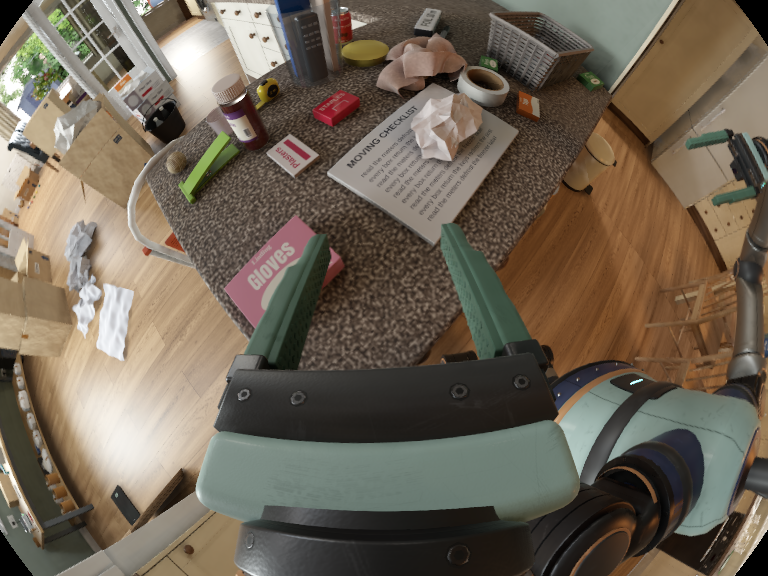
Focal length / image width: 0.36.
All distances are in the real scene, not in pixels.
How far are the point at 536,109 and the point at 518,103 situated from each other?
42mm

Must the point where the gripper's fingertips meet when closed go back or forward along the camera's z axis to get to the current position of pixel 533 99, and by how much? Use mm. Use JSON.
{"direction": "forward", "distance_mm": 272}

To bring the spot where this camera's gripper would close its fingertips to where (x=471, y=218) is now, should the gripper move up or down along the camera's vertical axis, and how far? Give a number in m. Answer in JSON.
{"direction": "up", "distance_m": 0.075}

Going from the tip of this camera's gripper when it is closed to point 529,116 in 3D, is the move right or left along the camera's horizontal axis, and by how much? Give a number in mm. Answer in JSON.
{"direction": "right", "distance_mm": 302}

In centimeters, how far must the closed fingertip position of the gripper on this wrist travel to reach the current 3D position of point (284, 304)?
8.1

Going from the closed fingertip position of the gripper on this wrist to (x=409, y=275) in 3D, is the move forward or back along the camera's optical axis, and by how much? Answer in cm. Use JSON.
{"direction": "forward", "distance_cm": 20.3}

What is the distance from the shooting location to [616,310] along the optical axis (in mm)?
1275

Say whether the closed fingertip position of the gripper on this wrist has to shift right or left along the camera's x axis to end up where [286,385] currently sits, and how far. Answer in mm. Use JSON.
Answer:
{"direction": "left", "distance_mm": 24}

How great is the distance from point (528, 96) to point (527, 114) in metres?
0.066

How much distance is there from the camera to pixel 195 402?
1156 millimetres

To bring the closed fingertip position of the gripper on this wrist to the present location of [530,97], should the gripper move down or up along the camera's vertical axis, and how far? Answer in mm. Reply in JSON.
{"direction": "up", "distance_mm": 390}

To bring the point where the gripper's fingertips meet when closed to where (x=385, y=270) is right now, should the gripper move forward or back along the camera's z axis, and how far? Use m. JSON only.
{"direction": "forward", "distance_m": 0.204}

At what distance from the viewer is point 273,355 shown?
84mm

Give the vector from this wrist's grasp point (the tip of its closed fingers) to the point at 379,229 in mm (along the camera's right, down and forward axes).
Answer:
(-7, -54, 217)

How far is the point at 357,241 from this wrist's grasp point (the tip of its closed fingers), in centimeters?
21.9

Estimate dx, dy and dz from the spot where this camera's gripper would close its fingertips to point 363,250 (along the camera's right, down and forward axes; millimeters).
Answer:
(-29, -23, 210)

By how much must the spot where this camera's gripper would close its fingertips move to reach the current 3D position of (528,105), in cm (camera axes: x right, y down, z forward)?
(30.5, -35.6, 26.6)

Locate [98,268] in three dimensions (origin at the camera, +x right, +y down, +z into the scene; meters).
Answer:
(-2.260, -0.154, 1.311)

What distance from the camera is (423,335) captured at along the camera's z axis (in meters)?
0.352

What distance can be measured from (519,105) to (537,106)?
52mm
